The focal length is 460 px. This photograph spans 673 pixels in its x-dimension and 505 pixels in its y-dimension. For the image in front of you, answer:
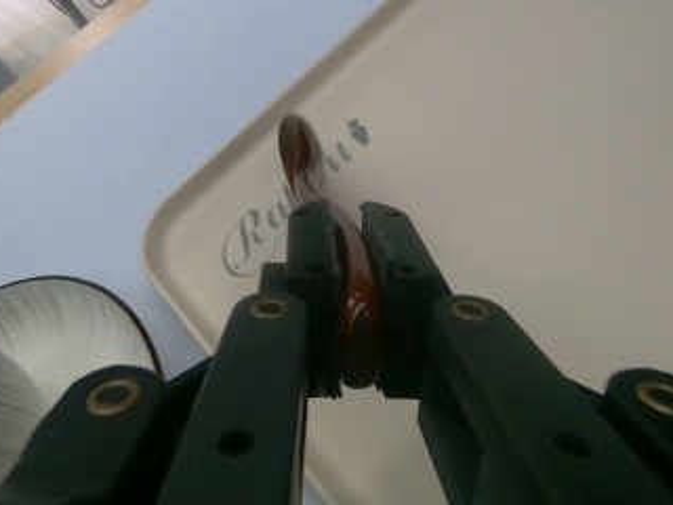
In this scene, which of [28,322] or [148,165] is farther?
[148,165]

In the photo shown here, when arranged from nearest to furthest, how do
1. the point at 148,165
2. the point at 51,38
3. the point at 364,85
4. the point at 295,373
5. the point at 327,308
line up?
the point at 295,373 → the point at 327,308 → the point at 364,85 → the point at 148,165 → the point at 51,38

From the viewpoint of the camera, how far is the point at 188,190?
23.6 cm

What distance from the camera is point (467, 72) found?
0.233 metres

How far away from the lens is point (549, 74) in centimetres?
21.9

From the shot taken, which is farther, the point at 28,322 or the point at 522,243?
the point at 28,322

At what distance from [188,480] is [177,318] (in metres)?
0.176

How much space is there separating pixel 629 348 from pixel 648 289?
0.90 inches

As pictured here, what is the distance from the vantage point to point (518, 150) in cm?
20.3

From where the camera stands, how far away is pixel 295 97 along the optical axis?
0.830 ft

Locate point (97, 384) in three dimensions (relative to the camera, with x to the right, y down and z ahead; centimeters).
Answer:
(-3.3, 1.8, 6.2)

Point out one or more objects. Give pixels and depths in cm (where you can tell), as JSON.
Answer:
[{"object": "dark brown spoon", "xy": [343, 253]}, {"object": "beige tray", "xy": [604, 158], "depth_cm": 19.0}]

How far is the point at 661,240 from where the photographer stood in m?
0.169

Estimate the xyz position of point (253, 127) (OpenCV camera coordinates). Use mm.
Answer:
(-45, -68, 245)

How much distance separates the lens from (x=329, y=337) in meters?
0.087

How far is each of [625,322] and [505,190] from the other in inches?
2.66

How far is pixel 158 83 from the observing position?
314 millimetres
